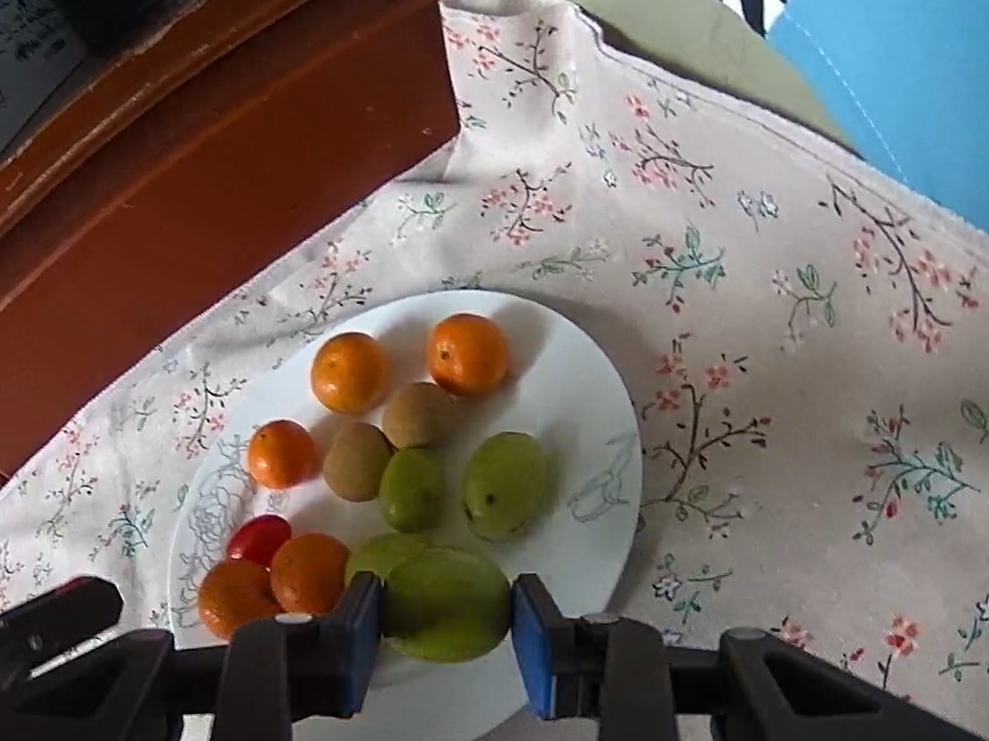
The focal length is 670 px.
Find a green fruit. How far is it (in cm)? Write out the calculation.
Pixel: (448, 599)
Opposite edges: (446, 548), (446, 662)
Apparent span = 662 − 548 = 114 px
Real span ≈ 2.4 cm
Depth = focal length × real span ÷ apparent span = 670 × 2.4 ÷ 114 = 14.1 cm
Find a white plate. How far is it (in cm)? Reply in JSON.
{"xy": [563, 392], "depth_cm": 24.4}
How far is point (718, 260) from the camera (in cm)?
24.5
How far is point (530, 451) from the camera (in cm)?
22.0
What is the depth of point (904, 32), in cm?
10.0
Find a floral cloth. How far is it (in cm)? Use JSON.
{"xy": [909, 457], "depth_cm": 17.4}
